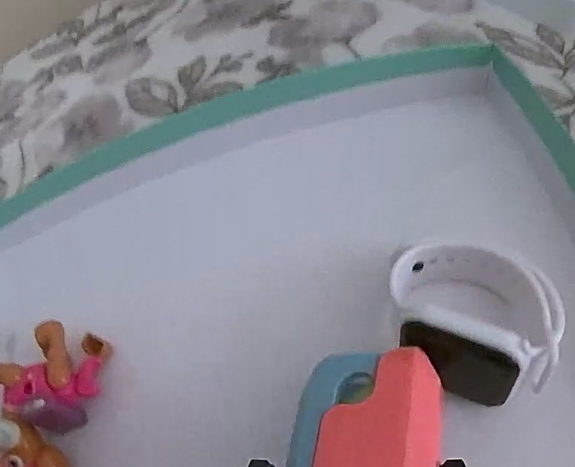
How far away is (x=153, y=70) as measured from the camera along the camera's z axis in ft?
0.911

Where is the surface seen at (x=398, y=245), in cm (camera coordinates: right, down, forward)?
(4.2, 0.4, 17.0)

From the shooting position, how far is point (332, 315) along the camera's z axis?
16.1 cm

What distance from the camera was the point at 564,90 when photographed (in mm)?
204

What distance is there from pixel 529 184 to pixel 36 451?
22.2cm

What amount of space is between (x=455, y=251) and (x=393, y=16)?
181mm

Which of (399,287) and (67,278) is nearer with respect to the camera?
(399,287)

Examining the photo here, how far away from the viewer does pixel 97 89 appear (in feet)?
0.935

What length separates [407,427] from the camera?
9.7 centimetres

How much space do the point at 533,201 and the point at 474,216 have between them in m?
0.027

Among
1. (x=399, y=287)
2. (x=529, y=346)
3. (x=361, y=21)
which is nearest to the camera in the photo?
(x=529, y=346)

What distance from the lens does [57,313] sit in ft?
0.635

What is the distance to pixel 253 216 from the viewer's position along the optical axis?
19.2 centimetres

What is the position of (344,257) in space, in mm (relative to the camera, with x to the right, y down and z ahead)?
(21, 9, 173)

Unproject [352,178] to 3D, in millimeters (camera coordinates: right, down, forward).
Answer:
(26, -23, 191)

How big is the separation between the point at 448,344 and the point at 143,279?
12.8cm

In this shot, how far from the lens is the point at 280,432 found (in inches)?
5.64

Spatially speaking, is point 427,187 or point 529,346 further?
point 427,187

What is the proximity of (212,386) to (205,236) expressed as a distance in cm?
6.4

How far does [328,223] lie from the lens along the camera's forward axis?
7.17 inches

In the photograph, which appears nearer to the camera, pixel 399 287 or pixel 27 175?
pixel 399 287

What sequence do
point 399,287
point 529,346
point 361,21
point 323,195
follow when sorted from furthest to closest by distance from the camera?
point 361,21
point 323,195
point 399,287
point 529,346

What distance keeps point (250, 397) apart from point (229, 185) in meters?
0.095
